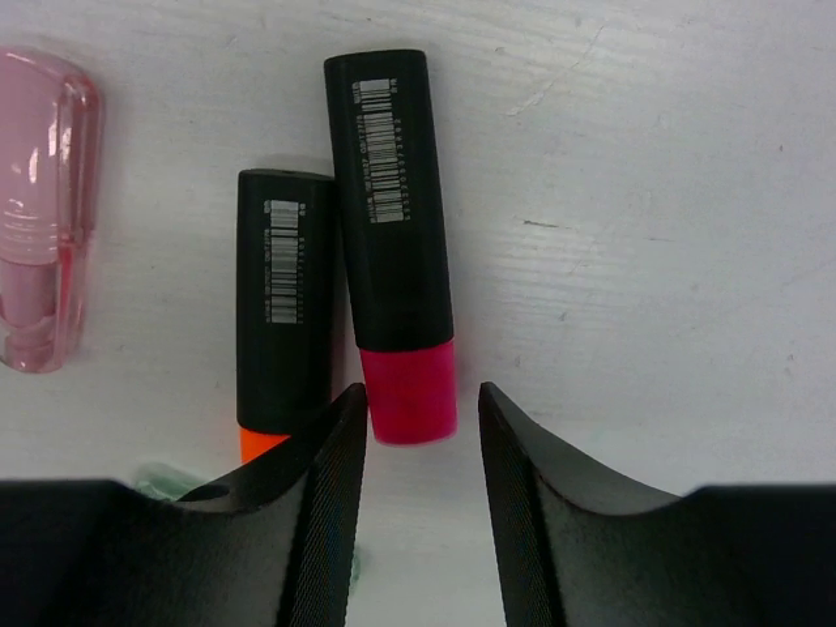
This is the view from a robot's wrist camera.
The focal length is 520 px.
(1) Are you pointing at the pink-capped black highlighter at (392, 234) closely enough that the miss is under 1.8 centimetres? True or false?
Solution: False
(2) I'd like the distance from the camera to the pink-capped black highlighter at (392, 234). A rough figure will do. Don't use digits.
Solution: Thirteen centimetres
